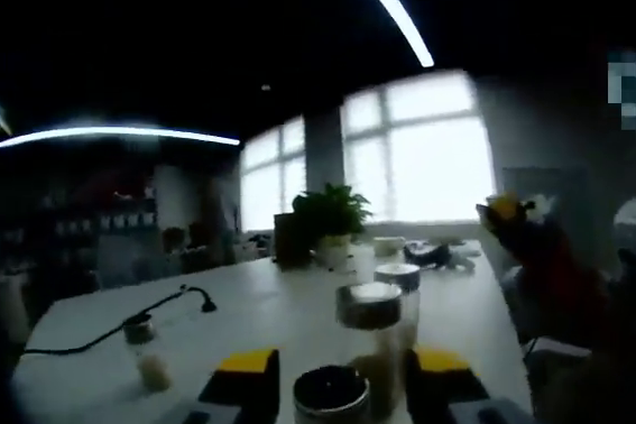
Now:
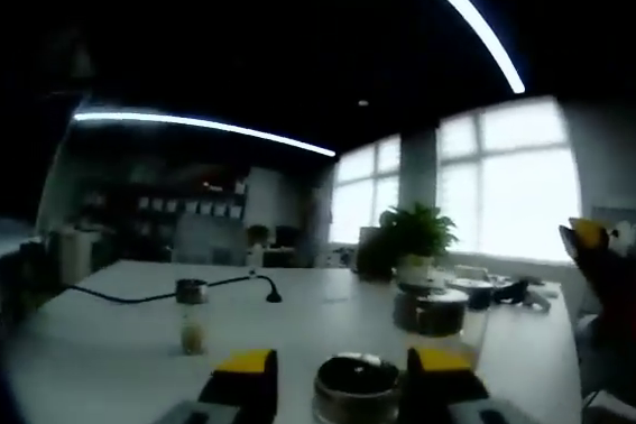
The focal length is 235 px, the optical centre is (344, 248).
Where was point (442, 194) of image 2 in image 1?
[350, 169]
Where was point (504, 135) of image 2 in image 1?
[410, 106]
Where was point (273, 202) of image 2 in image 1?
[182, 201]
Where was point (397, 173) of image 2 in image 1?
[303, 153]
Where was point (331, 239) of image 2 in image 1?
[244, 228]
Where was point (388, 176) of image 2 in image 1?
[294, 157]
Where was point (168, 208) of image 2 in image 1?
[83, 228]
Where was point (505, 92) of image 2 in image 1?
[413, 66]
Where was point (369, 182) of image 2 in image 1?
[276, 165]
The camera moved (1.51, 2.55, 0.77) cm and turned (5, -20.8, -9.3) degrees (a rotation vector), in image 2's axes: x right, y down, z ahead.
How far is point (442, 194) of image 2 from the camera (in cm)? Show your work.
In image 1: (350, 169)
Lens distortion: too large to triangulate
Depth ~ 279.2 cm
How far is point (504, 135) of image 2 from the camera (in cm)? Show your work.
In image 1: (410, 106)
Lens distortion: too large to triangulate
Depth ~ 200.6 cm
